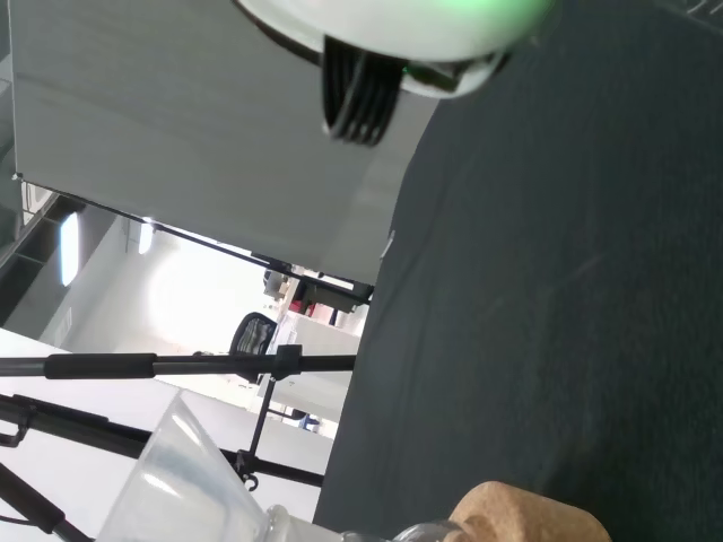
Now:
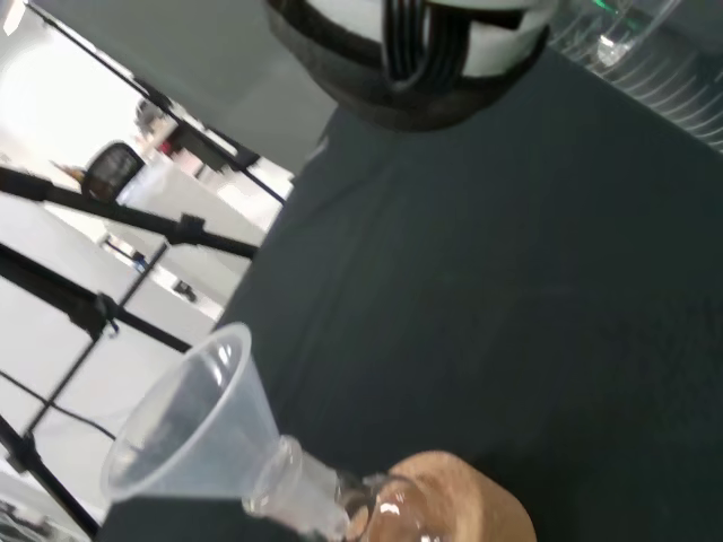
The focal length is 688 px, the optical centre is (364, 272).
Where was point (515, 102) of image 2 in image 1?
[525, 112]
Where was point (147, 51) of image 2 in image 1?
[242, 221]
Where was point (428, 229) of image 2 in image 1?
[475, 267]
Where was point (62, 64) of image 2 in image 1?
[193, 264]
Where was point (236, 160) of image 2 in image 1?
[356, 294]
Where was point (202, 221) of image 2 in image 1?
[299, 347]
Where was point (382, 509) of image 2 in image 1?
out of view
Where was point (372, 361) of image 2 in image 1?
[447, 421]
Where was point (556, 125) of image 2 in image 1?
[560, 112]
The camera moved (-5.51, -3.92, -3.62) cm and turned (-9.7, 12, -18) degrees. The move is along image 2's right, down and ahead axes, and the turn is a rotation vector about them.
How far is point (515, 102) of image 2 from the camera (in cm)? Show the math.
Match in image 1: (525, 112)
Lens distortion: small
Corrected for the turn = (525, 112) rotated by (9.7, -12, 18) degrees = (444, 30)
Parallax in y = 30 - 102 = -72 px
Pixels from centre = 30 - 272 = -242 px
Depth = (focal length * move down - pixels from centre * move ahead) / parallax = (688 * (-3.92) - (-242) * (-3.62)) / (-72) = (-2696.96 - 876.04) / (-72) = -3573 / (-72) = 49.6 cm
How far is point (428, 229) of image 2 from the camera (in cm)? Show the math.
Match in image 1: (475, 267)
Lens distortion: small
Corrected for the turn = (475, 267) rotated by (9.7, -12, 18) degrees = (347, 164)
Parallax in x = 347 - 428 = -81 px
Pixels from centre = 347 - 364 = -17 px
Depth = (focal length * move right - pixels from centre * move ahead) / parallax = (688 * (-5.51) - (-17) * (-3.62)) / (-81) = (-3790.88 - 61.54) / (-81) = -3852.42 / (-81) = 47.6 cm
